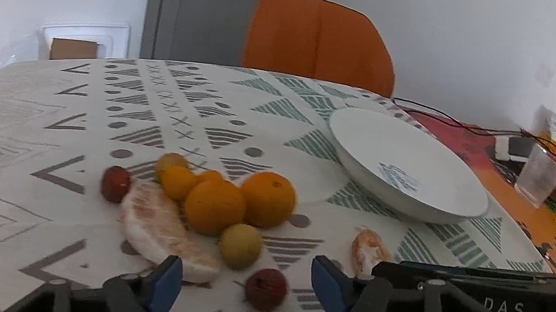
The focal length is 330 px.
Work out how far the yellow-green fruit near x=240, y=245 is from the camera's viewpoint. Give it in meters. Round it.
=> Roughly 0.19 meters.
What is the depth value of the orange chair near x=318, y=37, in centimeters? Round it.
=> 82 centimeters or so.
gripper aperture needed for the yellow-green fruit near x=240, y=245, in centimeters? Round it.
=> The yellow-green fruit near x=240, y=245: about 3 centimeters.
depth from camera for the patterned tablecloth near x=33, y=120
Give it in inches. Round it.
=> The camera is 11 inches from the patterned tablecloth near x=33, y=120.
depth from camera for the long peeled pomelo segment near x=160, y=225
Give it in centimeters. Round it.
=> Its depth is about 19 centimeters.
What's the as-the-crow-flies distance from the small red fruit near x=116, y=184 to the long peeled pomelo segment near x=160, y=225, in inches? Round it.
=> Somewhere around 2 inches.
